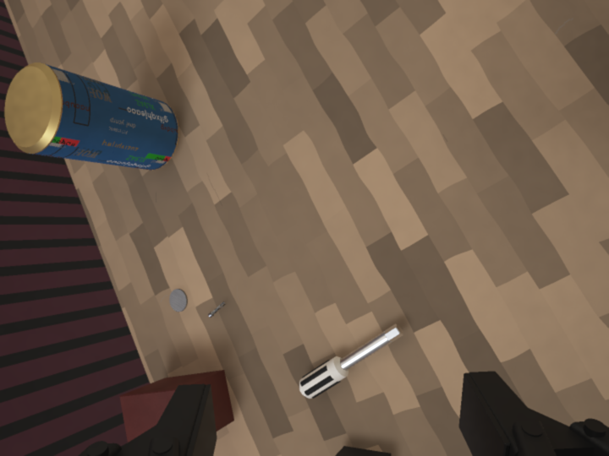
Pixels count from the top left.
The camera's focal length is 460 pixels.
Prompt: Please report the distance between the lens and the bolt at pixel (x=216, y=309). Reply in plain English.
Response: Close to 15.7 inches.

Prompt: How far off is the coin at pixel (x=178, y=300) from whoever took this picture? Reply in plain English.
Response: It's roughly 16.6 inches from the lens.

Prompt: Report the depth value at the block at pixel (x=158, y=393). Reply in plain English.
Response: 14.3 inches or so.

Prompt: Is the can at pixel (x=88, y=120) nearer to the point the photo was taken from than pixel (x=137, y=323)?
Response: yes

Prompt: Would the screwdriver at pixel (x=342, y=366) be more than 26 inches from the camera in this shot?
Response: no

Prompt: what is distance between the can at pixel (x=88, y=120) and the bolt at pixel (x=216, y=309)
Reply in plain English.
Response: That's roughly 7.2 inches.

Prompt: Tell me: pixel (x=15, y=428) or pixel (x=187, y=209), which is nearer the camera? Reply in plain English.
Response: Pixel (x=187, y=209) is closer.

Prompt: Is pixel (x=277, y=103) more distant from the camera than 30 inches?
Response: no

